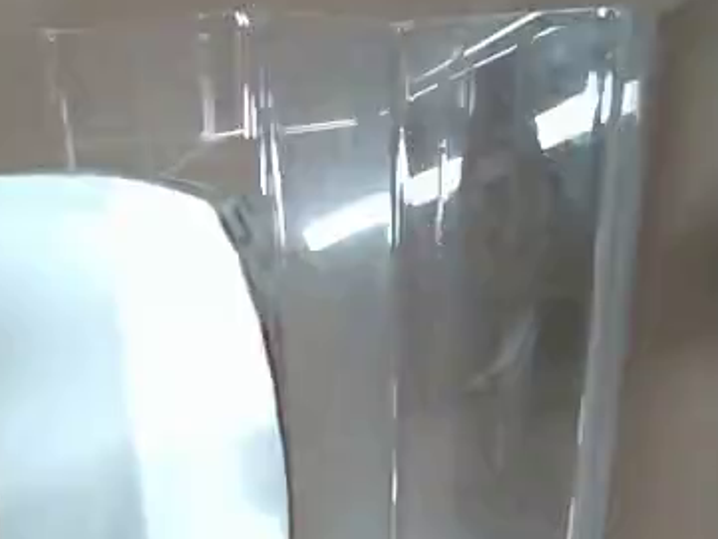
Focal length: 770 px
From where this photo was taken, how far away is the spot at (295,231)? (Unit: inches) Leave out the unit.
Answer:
14.3
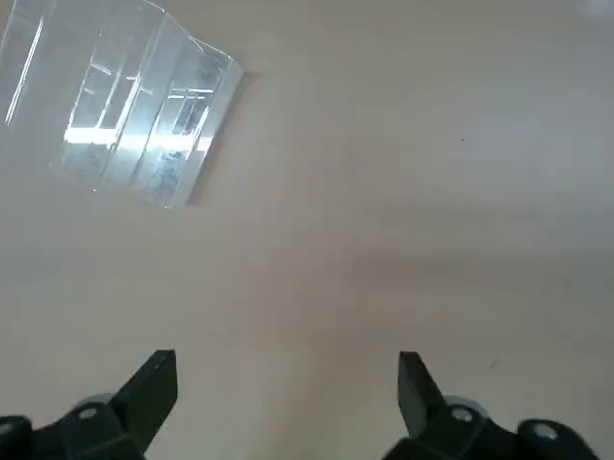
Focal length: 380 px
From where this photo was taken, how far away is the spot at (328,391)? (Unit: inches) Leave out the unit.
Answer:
26.3
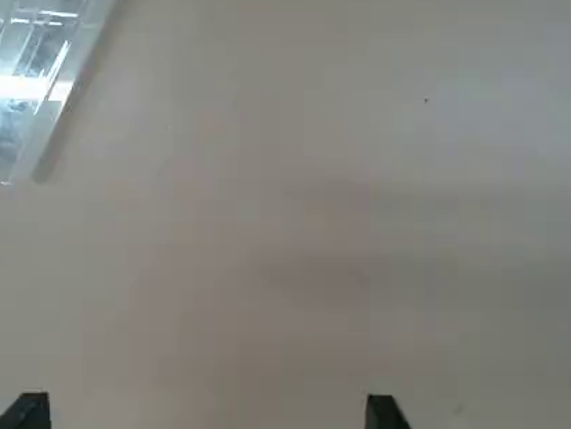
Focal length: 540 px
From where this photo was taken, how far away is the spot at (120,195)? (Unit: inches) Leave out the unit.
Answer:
23.8
